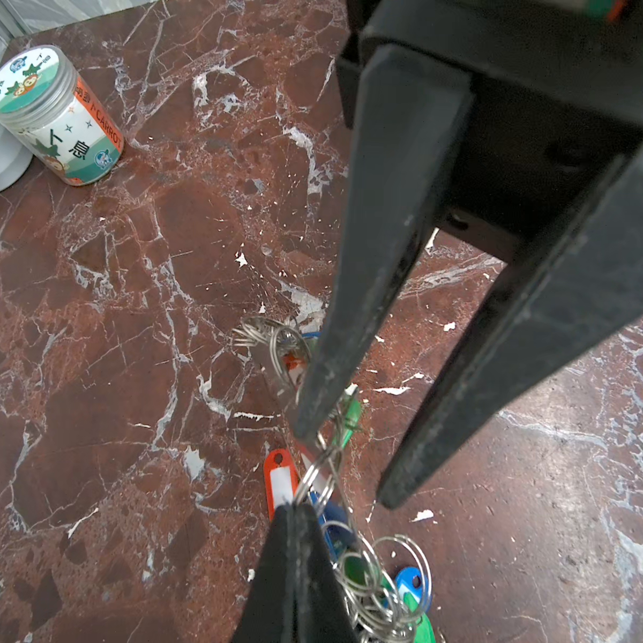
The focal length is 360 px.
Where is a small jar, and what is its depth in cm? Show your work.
Location: (42, 101)
Opposite edges: (23, 142), (91, 92)
Size in pixels = √((91 − 23)² + (142 − 92)²) = 84 px
Actual size ≈ 7.8 cm
Distance = focal length × actual size / size in pixels = 360 × 7.8 / 84 = 33.4 cm
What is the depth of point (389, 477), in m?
0.082
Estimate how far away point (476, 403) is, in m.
0.071
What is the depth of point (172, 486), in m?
0.259
